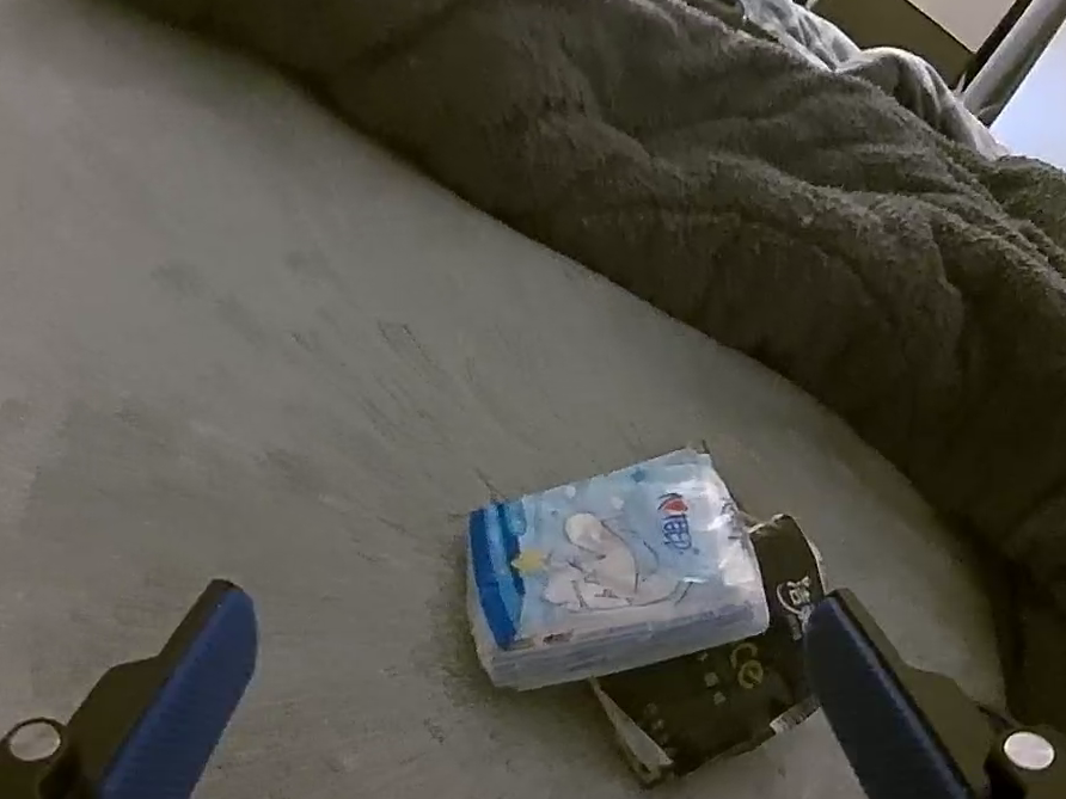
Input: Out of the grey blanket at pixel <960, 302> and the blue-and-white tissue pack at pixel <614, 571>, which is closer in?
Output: The blue-and-white tissue pack.
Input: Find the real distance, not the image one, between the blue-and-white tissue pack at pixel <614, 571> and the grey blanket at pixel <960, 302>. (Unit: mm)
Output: That's roughly 235 millimetres.
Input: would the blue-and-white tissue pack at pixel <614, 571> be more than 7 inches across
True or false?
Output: False.
